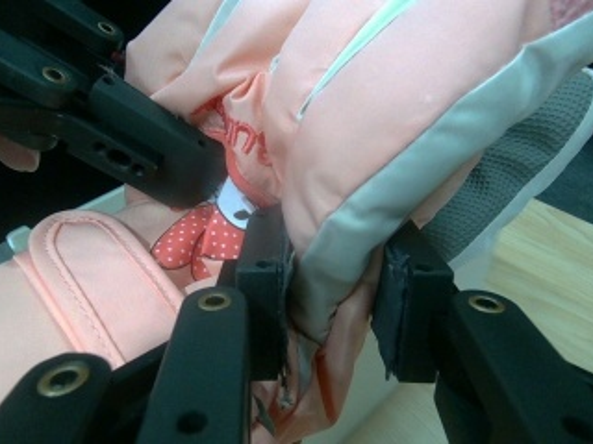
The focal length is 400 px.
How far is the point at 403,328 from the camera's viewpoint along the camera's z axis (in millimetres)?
76

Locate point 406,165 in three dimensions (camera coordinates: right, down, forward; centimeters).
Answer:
(1.9, -1.0, 7.1)

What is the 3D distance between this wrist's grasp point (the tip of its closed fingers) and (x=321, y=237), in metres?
0.031

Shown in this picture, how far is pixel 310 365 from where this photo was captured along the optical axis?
92mm

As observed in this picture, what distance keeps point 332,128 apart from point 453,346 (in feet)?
0.148

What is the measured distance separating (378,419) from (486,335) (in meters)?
0.282

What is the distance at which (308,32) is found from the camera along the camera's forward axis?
0.285ft

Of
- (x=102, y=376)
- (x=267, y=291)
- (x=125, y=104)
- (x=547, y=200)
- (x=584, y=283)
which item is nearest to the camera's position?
(x=102, y=376)

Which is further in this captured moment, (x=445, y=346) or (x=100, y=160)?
(x=100, y=160)

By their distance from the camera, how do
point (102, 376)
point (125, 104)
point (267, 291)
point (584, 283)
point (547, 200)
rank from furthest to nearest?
point (547, 200) → point (584, 283) → point (125, 104) → point (267, 291) → point (102, 376)

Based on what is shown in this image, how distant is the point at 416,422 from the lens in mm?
304

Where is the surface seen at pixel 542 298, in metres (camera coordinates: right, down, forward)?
(0.225, 0.070, 0.372)

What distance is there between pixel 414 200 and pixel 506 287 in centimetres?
36.1

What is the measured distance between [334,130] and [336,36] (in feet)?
0.070

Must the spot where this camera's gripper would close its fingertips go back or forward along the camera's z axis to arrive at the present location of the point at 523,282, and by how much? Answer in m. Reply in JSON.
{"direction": "forward", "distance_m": 0.275}

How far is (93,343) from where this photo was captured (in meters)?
0.105

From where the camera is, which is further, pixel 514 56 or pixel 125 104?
pixel 125 104

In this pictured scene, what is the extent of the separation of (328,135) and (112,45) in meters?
0.087

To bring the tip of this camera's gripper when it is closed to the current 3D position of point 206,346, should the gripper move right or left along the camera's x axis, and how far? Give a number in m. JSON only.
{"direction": "left", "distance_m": 0.019}

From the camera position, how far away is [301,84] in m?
0.086

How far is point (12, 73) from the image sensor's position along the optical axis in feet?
0.275

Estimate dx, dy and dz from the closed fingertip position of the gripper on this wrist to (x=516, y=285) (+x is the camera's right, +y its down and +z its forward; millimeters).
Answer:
(201, 54, 272)

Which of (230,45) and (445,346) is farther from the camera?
(230,45)

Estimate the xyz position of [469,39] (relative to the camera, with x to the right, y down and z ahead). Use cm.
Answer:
(2.8, -3.0, 6.7)

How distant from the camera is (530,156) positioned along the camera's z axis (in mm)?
114

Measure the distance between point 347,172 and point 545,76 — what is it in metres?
0.036

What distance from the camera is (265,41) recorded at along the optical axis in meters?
0.099
